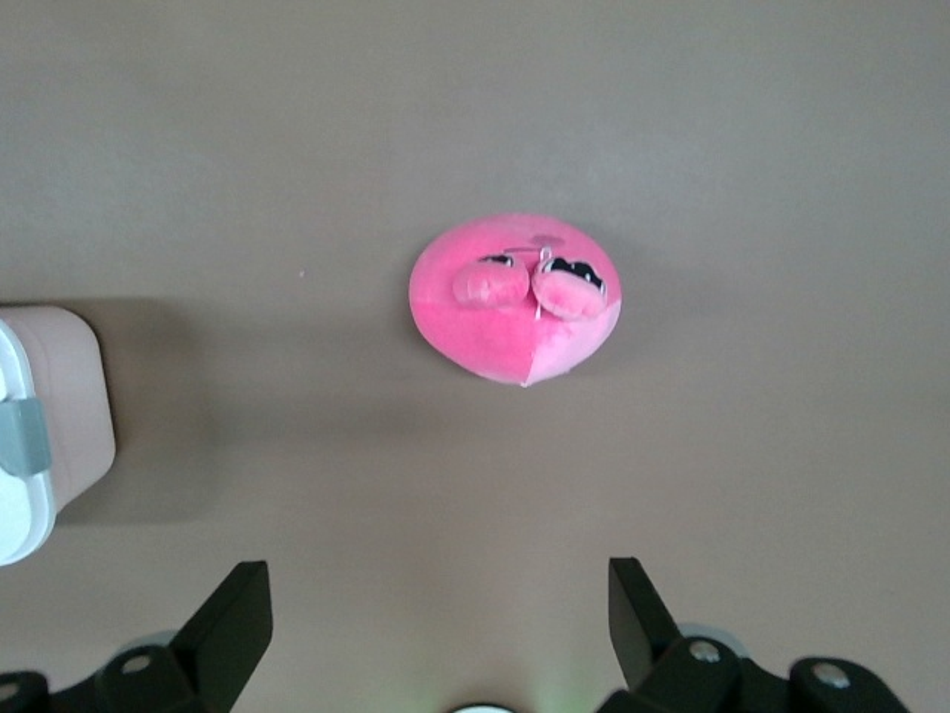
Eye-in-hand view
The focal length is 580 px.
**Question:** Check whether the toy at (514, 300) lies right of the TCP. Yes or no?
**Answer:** Yes.

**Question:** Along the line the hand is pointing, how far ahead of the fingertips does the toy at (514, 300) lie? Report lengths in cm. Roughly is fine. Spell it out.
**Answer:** Twenty-six centimetres.

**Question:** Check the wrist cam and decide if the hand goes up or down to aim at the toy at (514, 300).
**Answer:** Up.

